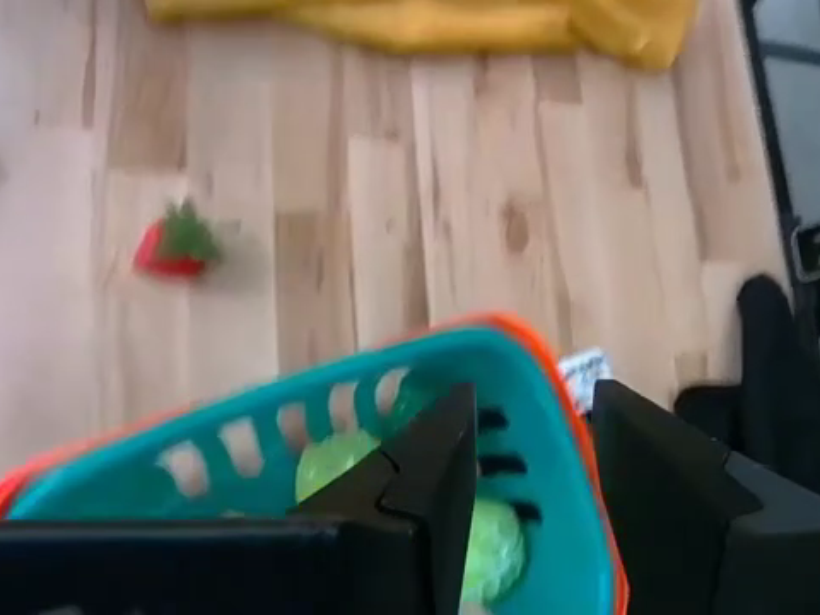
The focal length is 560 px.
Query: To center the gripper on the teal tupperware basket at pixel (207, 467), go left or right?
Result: left
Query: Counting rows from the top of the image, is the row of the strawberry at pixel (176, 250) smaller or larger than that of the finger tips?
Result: smaller
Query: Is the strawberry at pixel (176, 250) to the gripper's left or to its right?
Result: left
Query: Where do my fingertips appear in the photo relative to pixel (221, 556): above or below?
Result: above
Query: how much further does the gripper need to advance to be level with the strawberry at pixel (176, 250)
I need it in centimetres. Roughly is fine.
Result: about 17 cm
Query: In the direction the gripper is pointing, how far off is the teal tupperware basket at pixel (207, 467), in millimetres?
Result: about 138 mm
